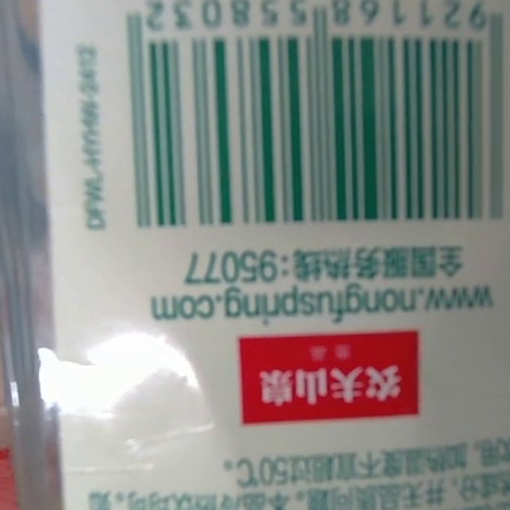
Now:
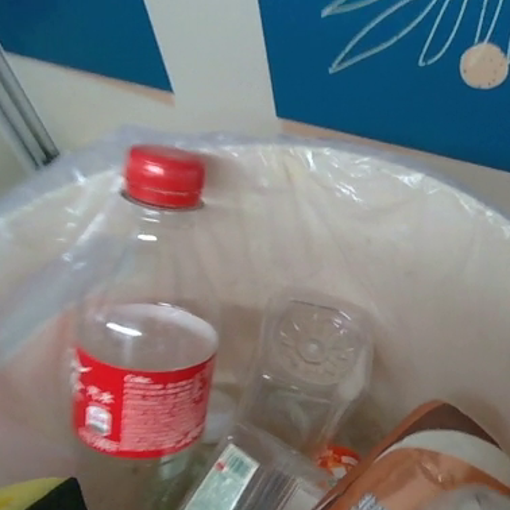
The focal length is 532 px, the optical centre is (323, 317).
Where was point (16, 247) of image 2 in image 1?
out of view
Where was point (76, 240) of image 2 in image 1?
out of view
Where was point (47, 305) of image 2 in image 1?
out of view
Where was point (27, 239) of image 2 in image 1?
out of view
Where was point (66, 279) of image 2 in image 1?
out of view
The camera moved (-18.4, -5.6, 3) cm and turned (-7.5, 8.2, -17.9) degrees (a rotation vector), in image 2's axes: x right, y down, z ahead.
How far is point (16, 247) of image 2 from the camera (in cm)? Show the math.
Same point in image 1: out of view, so can't triangulate
Depth by eye ≈ 20.3 cm
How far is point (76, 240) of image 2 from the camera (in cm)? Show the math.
Same point in image 1: out of view, so can't triangulate
Depth by eye ≈ 21.8 cm
